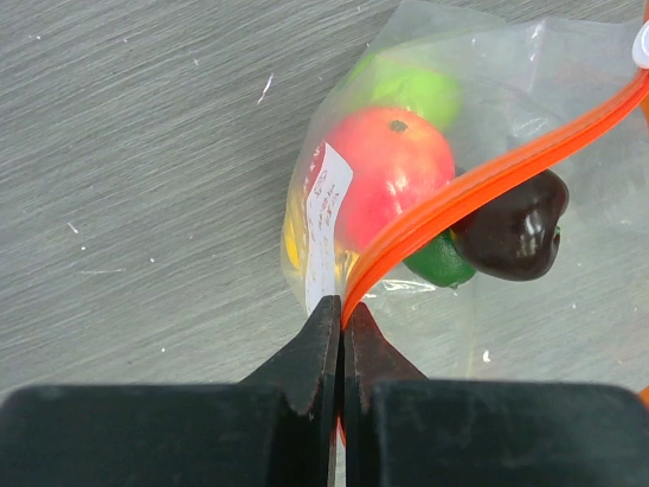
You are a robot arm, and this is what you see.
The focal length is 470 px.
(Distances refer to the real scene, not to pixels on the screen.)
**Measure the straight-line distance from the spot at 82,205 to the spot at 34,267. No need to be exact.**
6 centimeters

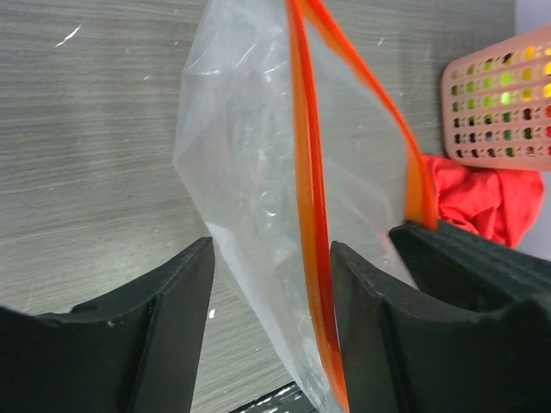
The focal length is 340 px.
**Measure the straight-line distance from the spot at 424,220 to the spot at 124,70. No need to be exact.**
27 centimeters

